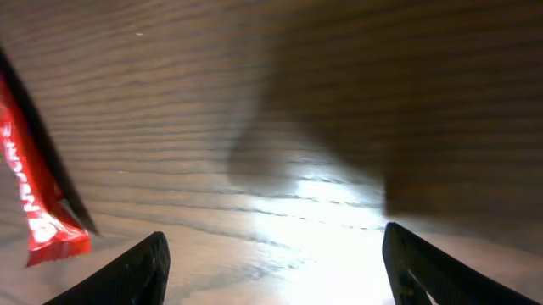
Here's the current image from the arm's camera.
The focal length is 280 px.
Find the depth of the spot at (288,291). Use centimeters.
Approximately 13.0 centimetres
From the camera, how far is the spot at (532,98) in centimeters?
Approximately 8.2 centimetres
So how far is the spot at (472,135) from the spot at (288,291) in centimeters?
Approximately 10.0 centimetres
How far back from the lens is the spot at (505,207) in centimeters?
Approximately 9.2 centimetres
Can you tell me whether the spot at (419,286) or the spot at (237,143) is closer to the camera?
The spot at (419,286)
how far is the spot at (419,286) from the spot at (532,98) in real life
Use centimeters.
Approximately 6.6 centimetres
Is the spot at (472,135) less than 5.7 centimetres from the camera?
Nope
